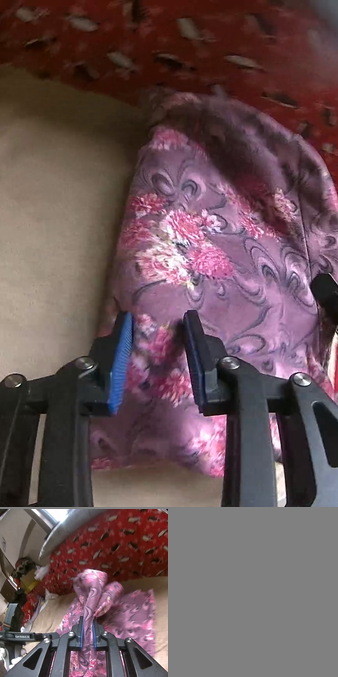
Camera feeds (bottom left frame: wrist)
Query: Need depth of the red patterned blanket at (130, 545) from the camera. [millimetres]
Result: 198
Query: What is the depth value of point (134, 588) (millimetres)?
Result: 188
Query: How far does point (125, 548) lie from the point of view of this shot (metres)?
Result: 0.215
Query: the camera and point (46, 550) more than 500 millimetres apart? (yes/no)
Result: no
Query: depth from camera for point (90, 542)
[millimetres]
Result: 257
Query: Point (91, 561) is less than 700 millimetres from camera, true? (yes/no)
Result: yes
